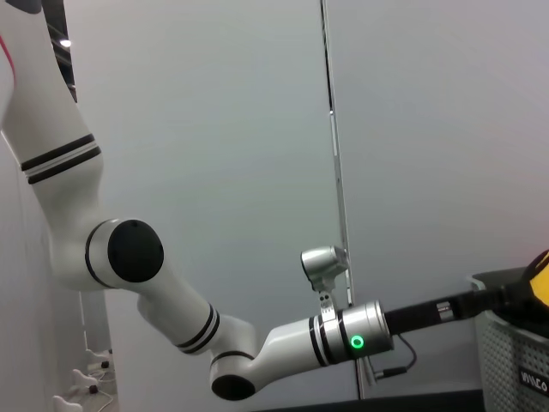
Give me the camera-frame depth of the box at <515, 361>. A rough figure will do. Around 610 millimeters
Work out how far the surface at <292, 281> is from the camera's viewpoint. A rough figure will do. Around 813 millimeters
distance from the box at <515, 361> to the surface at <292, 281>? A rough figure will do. Around 331 millimeters
